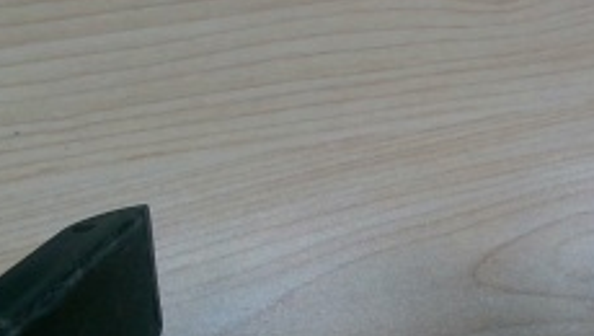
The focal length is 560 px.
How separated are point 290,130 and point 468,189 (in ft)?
0.167

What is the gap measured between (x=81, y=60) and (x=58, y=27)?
2.0 cm

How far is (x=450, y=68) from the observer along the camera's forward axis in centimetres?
16.5

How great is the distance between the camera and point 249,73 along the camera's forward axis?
172 mm

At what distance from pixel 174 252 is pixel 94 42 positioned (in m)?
0.085

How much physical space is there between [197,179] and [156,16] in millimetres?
71

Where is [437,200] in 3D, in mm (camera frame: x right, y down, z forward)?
(35, 8, 137)

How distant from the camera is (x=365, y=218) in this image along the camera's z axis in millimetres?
136

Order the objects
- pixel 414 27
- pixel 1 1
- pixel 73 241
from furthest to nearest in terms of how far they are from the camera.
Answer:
pixel 1 1
pixel 414 27
pixel 73 241

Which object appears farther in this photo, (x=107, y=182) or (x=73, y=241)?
(x=107, y=182)

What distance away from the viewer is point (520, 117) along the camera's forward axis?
0.495 feet

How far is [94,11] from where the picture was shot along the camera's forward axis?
0.649 feet

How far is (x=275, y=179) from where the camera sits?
146mm

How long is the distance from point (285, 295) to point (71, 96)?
0.092 metres

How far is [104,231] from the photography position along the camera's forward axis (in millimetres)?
85

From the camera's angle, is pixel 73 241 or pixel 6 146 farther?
pixel 6 146

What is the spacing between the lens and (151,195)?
147 mm

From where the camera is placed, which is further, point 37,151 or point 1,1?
point 1,1

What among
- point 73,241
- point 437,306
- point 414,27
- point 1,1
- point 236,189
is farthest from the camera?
point 1,1

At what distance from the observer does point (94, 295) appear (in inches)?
3.03

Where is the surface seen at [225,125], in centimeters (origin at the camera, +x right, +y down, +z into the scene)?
(-1.9, -1.1, 15.9)

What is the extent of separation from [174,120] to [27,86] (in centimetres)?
4.8

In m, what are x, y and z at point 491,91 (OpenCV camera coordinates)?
(0.056, -0.022, 0.158)
